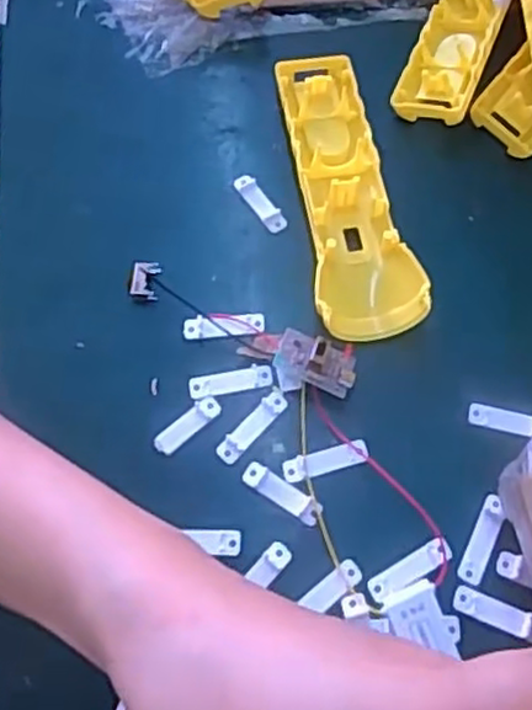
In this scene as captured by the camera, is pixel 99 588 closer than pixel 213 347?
Yes

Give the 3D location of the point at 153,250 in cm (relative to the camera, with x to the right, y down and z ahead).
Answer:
(-5.4, -5.4, 40.3)

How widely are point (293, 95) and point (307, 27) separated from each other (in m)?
0.063

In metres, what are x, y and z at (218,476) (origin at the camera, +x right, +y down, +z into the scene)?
(-0.019, 0.049, 0.366)

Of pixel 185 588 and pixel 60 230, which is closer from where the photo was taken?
pixel 185 588

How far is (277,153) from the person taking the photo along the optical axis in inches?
16.62

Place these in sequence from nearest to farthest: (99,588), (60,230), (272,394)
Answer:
(99,588), (272,394), (60,230)

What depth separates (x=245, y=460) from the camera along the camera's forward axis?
0.367m

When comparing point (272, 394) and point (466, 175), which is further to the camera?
point (466, 175)

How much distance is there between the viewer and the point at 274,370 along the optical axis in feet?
1.240

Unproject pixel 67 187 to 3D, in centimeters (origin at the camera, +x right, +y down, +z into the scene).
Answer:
(-10.3, -9.0, 42.8)

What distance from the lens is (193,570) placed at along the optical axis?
25.5cm

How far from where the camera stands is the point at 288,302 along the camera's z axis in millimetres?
388

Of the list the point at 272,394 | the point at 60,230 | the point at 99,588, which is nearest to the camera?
the point at 99,588

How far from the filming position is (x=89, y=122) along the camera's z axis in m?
0.444

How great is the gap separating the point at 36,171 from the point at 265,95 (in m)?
0.129

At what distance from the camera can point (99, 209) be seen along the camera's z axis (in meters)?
0.418

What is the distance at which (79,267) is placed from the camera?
404mm

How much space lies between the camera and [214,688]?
0.744 feet

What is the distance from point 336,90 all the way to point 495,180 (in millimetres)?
100

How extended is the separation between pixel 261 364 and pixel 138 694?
0.171 meters

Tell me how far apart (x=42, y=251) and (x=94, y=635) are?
0.221m
